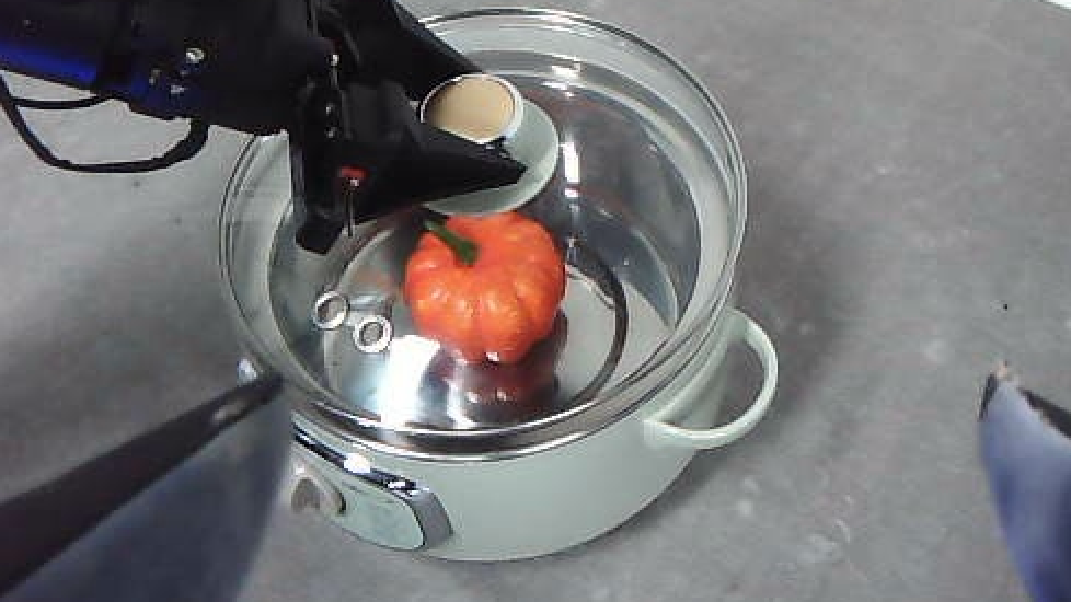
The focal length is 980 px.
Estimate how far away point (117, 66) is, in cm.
32.5
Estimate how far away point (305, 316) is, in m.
0.50
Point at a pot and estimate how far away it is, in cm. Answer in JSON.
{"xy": [434, 454], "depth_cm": 39.8}
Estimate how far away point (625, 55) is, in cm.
51.2
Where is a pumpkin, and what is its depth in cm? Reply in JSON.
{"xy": [482, 279], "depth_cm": 48.4}
